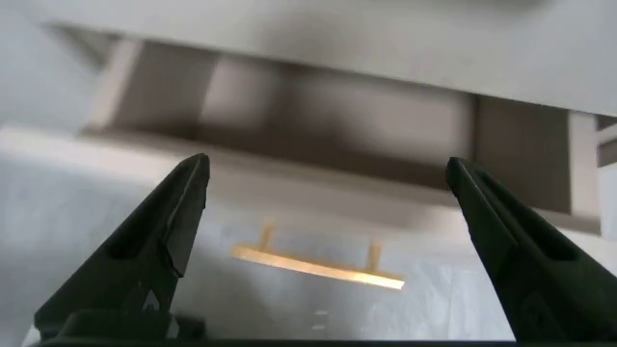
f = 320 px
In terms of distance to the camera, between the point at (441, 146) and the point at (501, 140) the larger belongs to the point at (441, 146).
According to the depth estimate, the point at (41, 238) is 686 mm from the camera.
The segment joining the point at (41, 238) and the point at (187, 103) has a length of 618 mm.
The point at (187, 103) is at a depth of 330 mm.
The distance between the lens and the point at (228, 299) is 643 mm.
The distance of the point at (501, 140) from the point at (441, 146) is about 66 mm.
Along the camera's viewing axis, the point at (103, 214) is 694 mm out.
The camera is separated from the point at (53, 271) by 665 mm.
